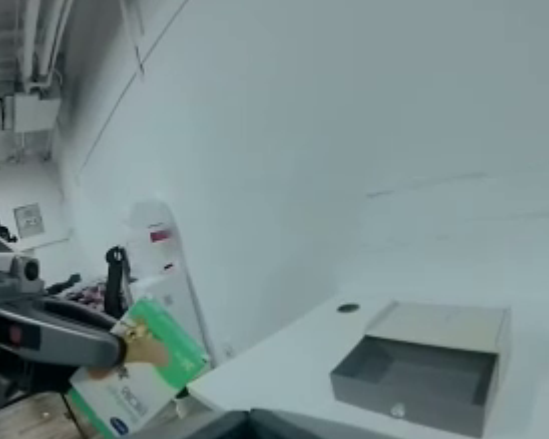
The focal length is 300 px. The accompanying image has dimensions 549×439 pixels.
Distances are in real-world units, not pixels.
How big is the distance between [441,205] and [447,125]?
0.183m

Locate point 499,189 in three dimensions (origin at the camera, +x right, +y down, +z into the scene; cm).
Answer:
(48.3, -7.7, 58.3)

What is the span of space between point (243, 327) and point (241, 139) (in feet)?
2.718

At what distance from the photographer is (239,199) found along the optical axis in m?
1.186

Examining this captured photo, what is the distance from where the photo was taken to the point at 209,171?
128.8 cm

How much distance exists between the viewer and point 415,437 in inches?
12.08

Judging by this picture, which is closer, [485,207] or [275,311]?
[485,207]

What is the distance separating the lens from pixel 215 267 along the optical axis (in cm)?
140.8

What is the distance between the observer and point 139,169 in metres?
1.792

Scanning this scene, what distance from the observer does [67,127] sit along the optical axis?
2892 millimetres

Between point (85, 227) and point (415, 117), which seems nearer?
point (415, 117)

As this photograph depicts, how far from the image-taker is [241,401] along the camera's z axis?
467 millimetres

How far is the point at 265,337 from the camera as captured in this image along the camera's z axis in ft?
4.040

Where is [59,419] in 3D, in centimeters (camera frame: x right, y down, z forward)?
(-141.4, 128.3, 143.2)

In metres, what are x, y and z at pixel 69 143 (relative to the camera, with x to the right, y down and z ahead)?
(-2.255, -0.913, 2.953)

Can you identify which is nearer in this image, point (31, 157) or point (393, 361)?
point (393, 361)

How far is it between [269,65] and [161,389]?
0.991m

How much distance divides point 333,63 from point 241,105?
391mm

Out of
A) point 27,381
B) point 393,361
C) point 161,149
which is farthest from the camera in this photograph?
point 161,149

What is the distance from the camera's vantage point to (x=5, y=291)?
18.2 cm

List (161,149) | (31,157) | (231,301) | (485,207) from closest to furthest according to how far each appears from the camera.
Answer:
(485,207)
(231,301)
(161,149)
(31,157)

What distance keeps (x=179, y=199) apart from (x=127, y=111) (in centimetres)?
76.1

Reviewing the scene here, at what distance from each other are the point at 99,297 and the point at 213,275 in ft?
5.653
